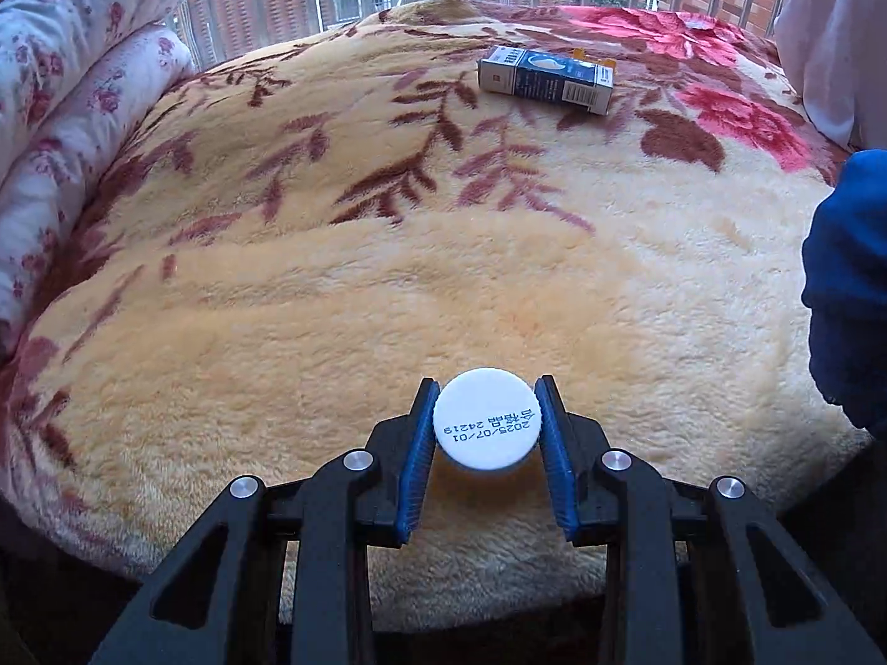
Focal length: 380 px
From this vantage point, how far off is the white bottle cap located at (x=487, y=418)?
9.9 centimetres
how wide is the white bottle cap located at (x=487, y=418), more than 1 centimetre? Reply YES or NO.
YES
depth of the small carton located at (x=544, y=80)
28.3 centimetres
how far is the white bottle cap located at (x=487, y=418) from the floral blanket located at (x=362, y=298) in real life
8.4 centimetres
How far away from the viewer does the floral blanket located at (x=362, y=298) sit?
15.6 centimetres
